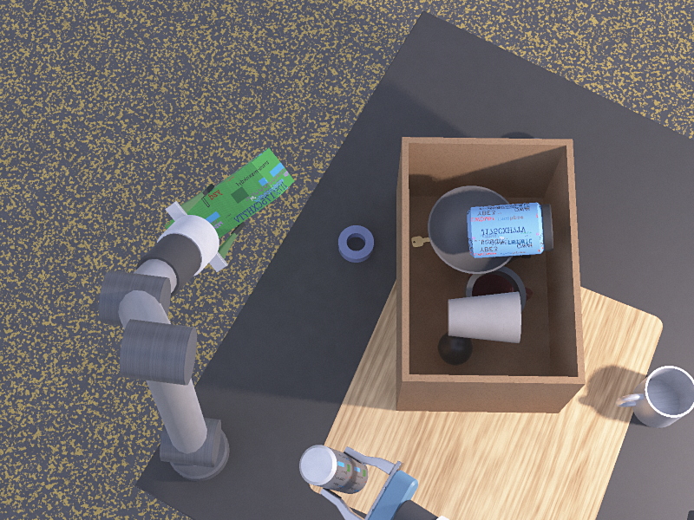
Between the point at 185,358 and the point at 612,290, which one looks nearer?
the point at 185,358

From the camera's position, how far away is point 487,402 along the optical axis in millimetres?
1746

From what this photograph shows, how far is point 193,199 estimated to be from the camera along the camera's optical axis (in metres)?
1.699

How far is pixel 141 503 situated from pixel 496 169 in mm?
1270

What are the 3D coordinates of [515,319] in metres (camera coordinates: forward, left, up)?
(1.659, -0.247, -0.087)

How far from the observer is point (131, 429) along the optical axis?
2.658 meters

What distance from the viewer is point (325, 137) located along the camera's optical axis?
9.499 ft

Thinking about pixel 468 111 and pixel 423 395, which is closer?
pixel 423 395

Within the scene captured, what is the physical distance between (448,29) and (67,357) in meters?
1.263

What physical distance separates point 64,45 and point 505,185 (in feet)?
5.091

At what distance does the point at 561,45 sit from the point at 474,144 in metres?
1.358

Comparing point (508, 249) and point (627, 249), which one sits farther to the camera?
point (627, 249)

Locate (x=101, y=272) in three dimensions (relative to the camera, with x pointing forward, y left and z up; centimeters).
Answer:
(278.1, 60.2, -3.1)

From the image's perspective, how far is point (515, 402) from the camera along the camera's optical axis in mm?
1743

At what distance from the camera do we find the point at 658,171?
6.409ft

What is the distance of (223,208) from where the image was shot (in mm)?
1741

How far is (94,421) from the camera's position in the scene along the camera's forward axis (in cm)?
266.4
